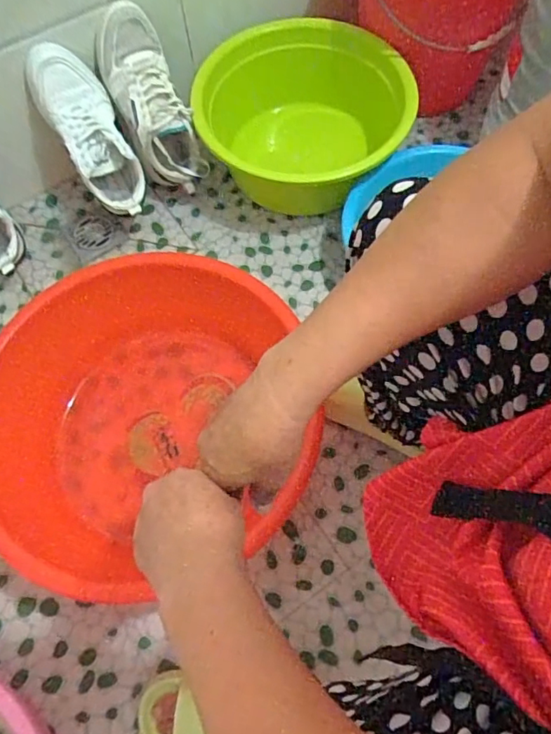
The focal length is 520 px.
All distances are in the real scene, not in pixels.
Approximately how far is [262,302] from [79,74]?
488 millimetres

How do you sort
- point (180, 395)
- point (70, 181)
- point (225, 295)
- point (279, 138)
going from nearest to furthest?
point (225, 295) → point (180, 395) → point (70, 181) → point (279, 138)

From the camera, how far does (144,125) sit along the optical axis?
877 millimetres

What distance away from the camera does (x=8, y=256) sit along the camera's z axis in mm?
894

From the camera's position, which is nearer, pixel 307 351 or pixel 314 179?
pixel 307 351

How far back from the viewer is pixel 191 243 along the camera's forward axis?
0.987 meters

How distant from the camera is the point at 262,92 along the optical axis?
1.062m

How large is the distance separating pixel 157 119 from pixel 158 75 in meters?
0.068

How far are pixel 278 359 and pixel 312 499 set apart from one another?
1.649 ft

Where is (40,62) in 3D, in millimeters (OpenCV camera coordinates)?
(-373, -483, 823)

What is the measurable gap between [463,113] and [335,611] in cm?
104.8

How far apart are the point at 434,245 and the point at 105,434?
2.190 feet

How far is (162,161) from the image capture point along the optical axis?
920 mm

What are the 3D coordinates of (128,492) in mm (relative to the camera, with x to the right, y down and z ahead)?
(-226, 195, 811)

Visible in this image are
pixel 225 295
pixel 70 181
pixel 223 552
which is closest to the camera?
pixel 223 552

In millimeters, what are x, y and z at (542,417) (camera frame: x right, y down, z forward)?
(205, 39, 395)

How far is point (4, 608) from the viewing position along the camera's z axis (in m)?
0.753

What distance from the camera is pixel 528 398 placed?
0.396 m

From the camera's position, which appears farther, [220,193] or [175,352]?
[220,193]

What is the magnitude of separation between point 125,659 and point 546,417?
64.3cm

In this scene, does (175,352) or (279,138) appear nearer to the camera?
(175,352)

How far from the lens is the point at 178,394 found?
0.866 metres

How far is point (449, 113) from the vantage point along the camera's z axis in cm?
113.3
